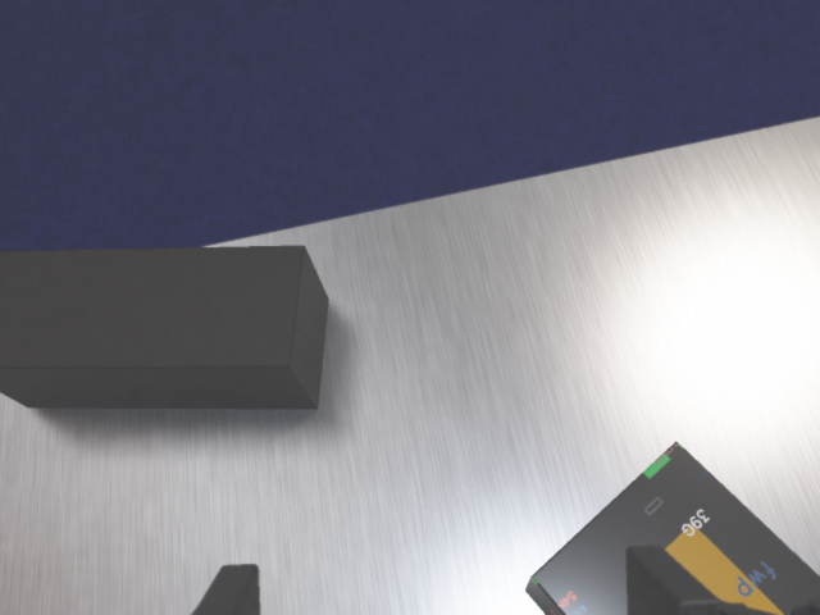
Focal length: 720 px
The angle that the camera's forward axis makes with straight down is 27°.
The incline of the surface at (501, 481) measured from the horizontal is 0°.
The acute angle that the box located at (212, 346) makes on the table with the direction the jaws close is 5°.
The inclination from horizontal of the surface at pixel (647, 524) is 0°.
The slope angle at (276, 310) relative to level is 0°.
